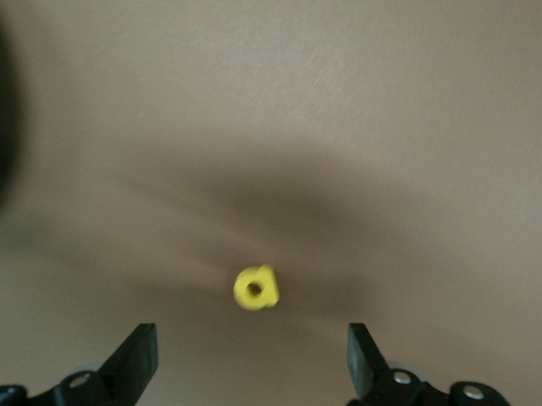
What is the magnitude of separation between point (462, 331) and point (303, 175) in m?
0.147

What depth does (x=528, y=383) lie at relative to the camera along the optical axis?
0.220 m

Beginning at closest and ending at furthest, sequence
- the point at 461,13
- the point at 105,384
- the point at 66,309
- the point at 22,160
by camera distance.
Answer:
the point at 105,384
the point at 461,13
the point at 22,160
the point at 66,309

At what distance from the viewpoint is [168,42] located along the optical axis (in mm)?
174

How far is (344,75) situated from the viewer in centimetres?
17.6

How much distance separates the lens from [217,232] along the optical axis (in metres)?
0.200

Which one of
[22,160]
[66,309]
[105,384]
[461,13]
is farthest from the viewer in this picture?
[66,309]

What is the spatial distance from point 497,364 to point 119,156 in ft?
0.905

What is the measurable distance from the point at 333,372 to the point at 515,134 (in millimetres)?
184

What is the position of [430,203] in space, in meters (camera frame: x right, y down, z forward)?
(0.092, -0.002, 0.192)

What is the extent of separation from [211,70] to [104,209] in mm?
104

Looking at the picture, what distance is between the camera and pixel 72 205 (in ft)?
0.650

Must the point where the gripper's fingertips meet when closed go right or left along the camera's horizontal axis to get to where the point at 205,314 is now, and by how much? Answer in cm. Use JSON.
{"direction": "left", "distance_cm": 3.4}

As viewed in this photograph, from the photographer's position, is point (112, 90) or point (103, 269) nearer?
point (112, 90)

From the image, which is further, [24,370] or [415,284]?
[24,370]

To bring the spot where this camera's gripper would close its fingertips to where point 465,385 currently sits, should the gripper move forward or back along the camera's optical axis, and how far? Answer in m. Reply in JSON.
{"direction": "back", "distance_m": 0.065}

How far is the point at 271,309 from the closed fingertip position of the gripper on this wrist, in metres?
0.049

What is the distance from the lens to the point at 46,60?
0.582 ft

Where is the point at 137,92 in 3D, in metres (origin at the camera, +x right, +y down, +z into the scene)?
(-0.075, -0.063, 0.181)

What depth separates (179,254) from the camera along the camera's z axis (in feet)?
0.670

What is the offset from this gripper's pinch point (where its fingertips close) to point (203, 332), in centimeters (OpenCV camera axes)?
(-3.6, 2.2, 5.4)

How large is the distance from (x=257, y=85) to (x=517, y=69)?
13.9 cm

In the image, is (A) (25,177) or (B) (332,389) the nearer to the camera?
(A) (25,177)

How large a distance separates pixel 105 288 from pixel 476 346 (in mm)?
246

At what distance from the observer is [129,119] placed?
0.605 ft

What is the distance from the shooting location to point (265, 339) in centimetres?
21.8

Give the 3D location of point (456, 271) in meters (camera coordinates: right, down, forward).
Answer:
(0.113, 0.040, 0.201)
